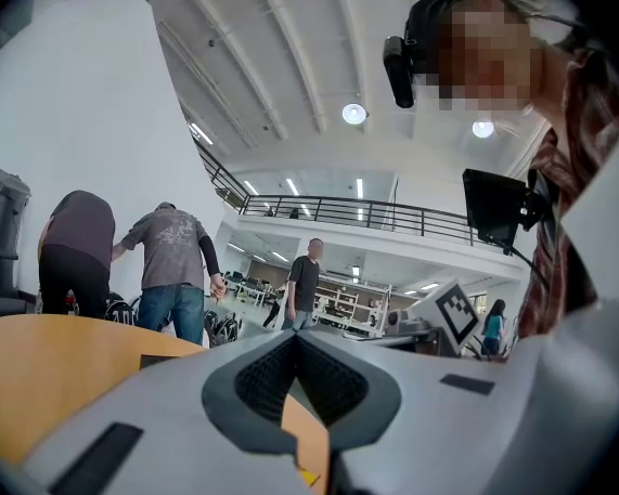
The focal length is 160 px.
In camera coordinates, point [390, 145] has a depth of 463 cm.
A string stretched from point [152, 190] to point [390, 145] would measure 618 cm.
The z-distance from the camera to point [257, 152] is 591 cm.
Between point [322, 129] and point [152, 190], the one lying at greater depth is point [322, 129].
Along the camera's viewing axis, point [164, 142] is 143 cm out.
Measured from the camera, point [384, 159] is 481 cm away.
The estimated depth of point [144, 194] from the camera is 137 cm.
